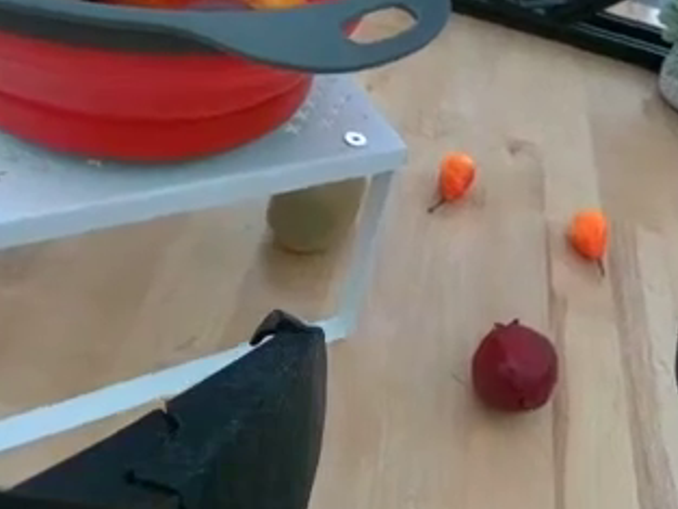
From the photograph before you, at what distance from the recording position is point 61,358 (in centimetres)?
36.6

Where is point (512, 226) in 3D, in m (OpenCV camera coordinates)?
(0.125, -0.020, 0.492)

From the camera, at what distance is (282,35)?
0.193m

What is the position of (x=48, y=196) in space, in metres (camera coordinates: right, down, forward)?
(-0.097, -0.020, 0.250)

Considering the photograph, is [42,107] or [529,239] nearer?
[42,107]

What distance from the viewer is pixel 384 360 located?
39.4 cm

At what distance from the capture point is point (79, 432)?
1.117 ft

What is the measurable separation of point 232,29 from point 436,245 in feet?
0.971

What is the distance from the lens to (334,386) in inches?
14.87

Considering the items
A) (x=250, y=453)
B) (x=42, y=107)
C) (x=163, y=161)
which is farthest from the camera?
(x=163, y=161)

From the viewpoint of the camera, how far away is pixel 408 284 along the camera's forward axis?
0.436 m

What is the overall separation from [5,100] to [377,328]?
234 millimetres

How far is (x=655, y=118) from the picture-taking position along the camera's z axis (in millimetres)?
639

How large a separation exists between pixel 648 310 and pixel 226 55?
362mm

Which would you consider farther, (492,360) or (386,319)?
(386,319)

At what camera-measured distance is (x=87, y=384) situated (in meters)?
0.358

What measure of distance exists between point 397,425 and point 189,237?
6.65 inches

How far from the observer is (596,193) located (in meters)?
0.536

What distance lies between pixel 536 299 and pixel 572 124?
23.1cm

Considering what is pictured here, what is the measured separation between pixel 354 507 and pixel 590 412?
0.489ft

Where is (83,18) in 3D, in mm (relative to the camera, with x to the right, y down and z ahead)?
(-63, -59, 181)

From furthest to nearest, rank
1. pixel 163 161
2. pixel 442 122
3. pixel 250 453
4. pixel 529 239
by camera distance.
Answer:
pixel 442 122
pixel 529 239
pixel 163 161
pixel 250 453

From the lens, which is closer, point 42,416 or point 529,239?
point 42,416
